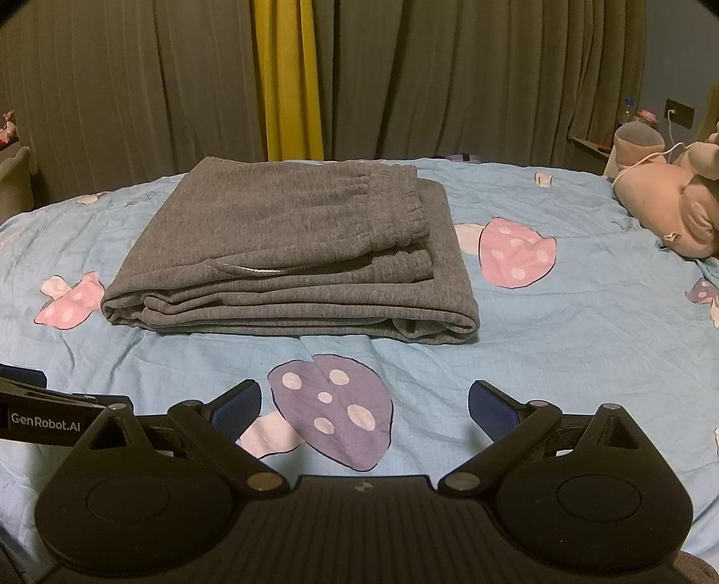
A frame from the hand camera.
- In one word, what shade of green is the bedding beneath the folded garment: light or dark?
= Blue.
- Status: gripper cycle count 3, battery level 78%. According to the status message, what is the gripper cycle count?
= 3 cycles.
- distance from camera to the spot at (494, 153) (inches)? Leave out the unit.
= 47.1
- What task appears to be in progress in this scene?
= A gripper appears to be being used to fold a piece of clothing on a bed.
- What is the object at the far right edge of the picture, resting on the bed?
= A plush toy.
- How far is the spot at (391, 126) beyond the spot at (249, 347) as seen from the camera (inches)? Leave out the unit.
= 35.4
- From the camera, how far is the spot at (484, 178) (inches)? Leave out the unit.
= 19.9
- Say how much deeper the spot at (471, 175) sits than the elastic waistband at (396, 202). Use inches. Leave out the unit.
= 8.9
